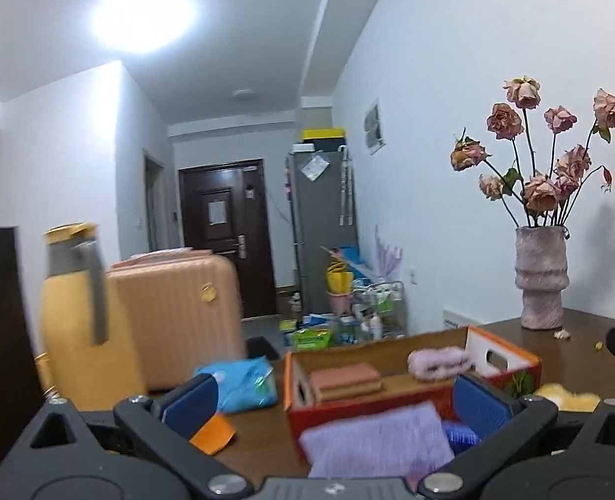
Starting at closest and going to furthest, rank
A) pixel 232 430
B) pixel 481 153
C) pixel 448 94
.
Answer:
pixel 232 430, pixel 481 153, pixel 448 94

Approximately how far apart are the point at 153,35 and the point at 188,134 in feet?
7.71

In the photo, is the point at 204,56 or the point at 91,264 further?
the point at 204,56

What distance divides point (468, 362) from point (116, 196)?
111.12 inches

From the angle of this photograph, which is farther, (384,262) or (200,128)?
(200,128)

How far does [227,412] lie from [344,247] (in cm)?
282.1

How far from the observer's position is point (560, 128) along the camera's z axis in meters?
0.56

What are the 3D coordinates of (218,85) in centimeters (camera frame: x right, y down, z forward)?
(-96.7, -176.5, 360.9)

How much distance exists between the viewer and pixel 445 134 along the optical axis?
5.084 feet

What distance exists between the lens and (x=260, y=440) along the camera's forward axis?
1.438 feet

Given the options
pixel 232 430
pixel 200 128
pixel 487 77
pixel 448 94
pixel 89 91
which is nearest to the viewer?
pixel 232 430

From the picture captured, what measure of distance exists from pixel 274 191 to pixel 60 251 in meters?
4.62

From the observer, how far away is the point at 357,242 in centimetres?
331.4

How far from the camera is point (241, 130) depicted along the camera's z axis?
15.962ft

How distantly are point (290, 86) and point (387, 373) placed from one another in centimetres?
389.8

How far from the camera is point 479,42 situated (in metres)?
1.13

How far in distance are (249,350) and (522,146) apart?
1.18 metres

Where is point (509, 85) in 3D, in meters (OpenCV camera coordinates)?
(0.403, -0.350, 0.627)

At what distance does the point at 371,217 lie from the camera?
2.87m

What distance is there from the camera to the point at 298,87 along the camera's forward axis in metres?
3.93

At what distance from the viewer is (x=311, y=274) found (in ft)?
10.84

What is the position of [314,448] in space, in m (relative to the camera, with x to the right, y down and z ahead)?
(0.004, 0.185, 0.311)

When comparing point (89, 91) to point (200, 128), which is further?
point (200, 128)
